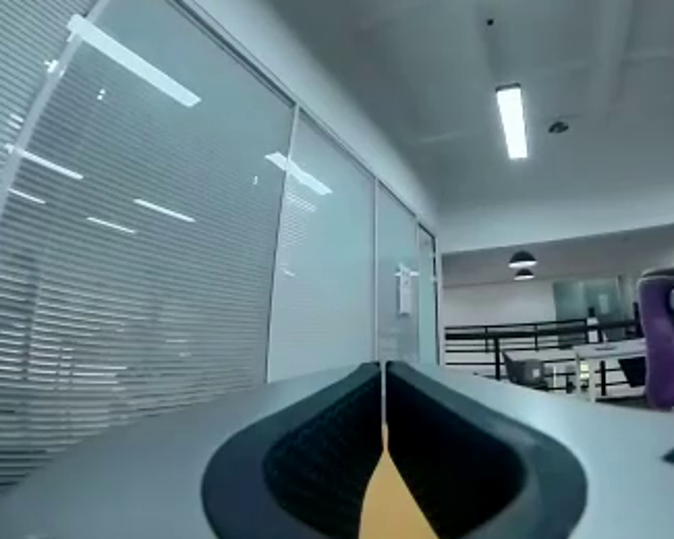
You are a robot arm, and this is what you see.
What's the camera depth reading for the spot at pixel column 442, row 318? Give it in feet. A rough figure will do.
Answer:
around 14 ft
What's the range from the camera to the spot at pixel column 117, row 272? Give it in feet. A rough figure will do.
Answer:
around 3 ft
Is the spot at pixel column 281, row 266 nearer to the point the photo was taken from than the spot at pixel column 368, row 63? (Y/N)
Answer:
Y
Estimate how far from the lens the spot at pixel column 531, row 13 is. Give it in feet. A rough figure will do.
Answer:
around 6 ft
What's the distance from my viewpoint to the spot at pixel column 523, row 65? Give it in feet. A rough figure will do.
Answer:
around 8 ft
